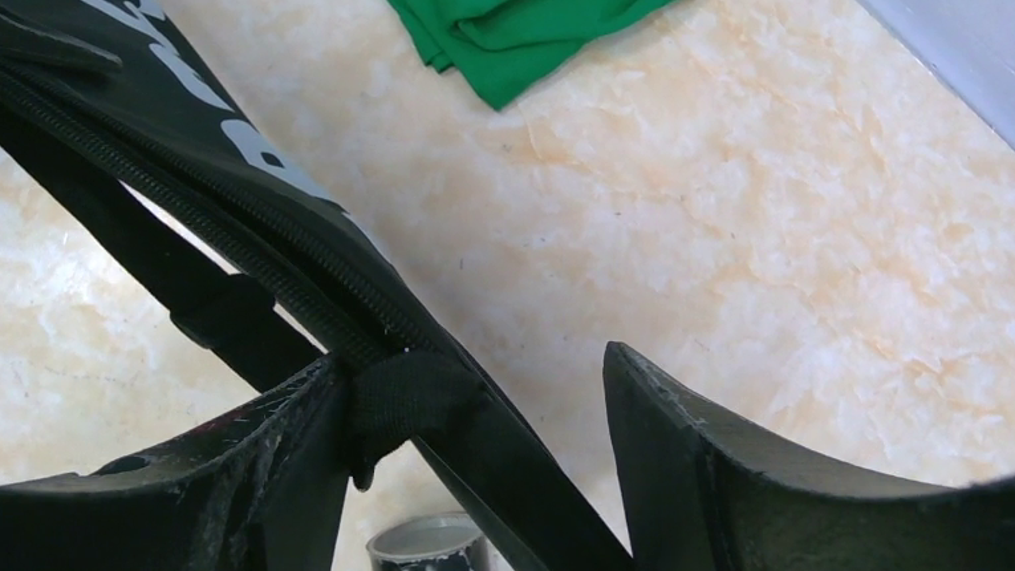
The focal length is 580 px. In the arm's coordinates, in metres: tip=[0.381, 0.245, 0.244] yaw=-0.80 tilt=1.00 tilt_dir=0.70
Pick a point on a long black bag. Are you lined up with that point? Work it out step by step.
Long black bag: pixel (73, 72)
Spot straight below the gripper: (454, 351)
Gap right in the picture ≈ -0.129 m
Gap up in the picture ≈ 0.088 m
Picture right, in the arm's axes = (cos(yaw), sin(yaw)) = (cos(-0.80), sin(-0.80)) = (0.697, -0.717)
Picture up, in the arm's axes = (-sin(yaw), cos(yaw)) = (0.717, 0.697)
Move = gap right * picture right + gap up * picture up = -0.129 * (0.697, -0.717) + 0.088 * (0.717, 0.697) = (-0.027, 0.154) m
Target = tip + move = (0.381, 0.245) + (-0.027, 0.154) = (0.354, 0.399) m
Distance to move = sqrt((-0.027)^2 + 0.154^2) = 0.156 m
Lined up (within 0.02 m)? 0.156 >= 0.02, so no
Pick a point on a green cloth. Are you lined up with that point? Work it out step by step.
Green cloth: pixel (503, 11)
Spot straight below the gripper: (454, 351)
Gap right in the picture ≈ 0.027 m
Gap up in the picture ≈ 0.216 m
Picture right, in the arm's axes = (cos(yaw), sin(yaw)) = (cos(-0.80), sin(-0.80)) = (0.697, -0.717)
Picture up, in the arm's axes = (-sin(yaw), cos(yaw)) = (0.717, 0.697)
Move = gap right * picture right + gap up * picture up = 0.027 * (0.697, -0.717) + 0.216 * (0.717, 0.697) = (0.174, 0.131) m
Target = tip + move = (0.381, 0.245) + (0.174, 0.131) = (0.555, 0.376) m
Distance to move = sqrt(0.174^2 + 0.131^2) = 0.218 m
Lined up (within 0.02 m)? 0.218 >= 0.02, so no
